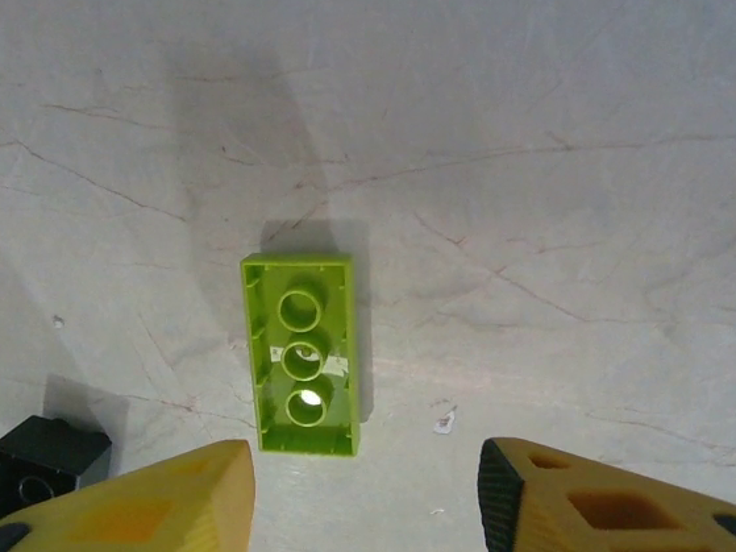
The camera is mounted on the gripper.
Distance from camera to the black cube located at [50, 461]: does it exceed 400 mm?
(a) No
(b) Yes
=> a
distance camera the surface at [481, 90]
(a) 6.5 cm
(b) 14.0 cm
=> b
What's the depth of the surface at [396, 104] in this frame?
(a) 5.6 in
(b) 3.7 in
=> a
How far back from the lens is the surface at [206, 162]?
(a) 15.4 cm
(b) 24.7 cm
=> a
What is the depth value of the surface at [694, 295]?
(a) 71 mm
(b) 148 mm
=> b
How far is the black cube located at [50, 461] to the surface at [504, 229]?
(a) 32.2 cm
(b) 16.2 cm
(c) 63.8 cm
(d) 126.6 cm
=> b
